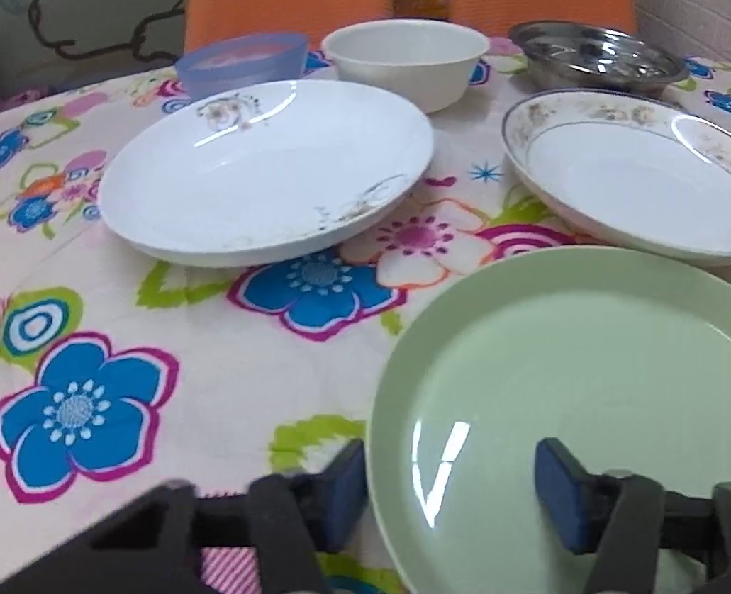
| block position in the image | not in frame |
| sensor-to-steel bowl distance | 0.38 metres |
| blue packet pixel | not in frame |
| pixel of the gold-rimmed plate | (649, 179) |
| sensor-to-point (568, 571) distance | 0.13 metres |
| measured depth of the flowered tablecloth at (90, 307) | 0.23 metres |
